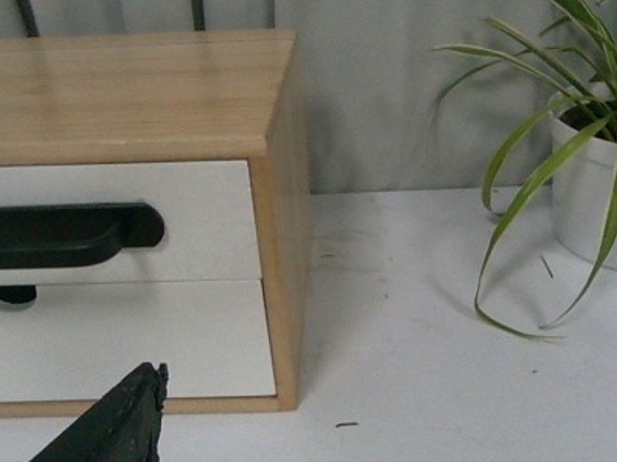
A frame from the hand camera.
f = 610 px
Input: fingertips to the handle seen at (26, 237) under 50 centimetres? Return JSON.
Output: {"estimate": true}
